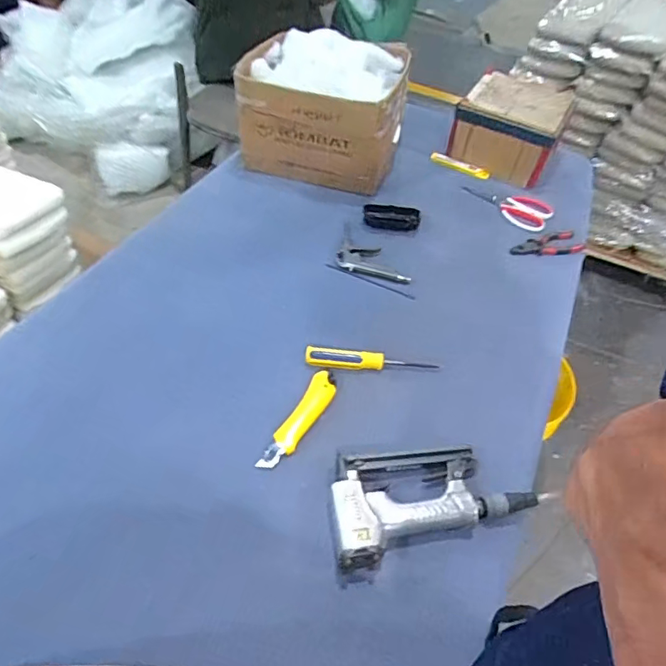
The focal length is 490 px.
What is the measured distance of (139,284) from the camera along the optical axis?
33.15 inches

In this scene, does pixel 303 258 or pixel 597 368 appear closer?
pixel 303 258

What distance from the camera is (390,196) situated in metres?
0.975

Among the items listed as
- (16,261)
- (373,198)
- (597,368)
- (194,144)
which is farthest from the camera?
(194,144)

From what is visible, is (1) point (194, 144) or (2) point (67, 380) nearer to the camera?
(2) point (67, 380)

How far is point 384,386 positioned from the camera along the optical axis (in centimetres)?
73.0

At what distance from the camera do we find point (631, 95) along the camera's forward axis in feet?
4.857

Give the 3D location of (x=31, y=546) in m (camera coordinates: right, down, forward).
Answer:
(-0.332, 0.236, 0.545)

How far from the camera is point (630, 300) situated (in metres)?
1.893

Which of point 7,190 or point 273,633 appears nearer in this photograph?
point 273,633

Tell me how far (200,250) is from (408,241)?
0.383 metres

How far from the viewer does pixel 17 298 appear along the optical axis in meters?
1.181

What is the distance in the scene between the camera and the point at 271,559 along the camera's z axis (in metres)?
0.550

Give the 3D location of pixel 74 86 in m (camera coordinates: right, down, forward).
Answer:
(-1.153, -1.102, 2.193)

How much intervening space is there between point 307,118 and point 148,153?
1.582 metres

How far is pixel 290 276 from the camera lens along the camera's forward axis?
2.840ft

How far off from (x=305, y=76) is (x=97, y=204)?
1558mm

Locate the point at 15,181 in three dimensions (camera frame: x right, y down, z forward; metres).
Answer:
(-0.763, -0.363, 1.183)

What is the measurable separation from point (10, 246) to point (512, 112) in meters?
1.120

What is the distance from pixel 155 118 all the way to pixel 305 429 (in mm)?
1995

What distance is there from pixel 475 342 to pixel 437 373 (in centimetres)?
14.6

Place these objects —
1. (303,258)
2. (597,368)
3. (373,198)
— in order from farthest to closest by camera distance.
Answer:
(597,368) > (373,198) > (303,258)

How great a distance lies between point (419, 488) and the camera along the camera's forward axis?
61.4 cm
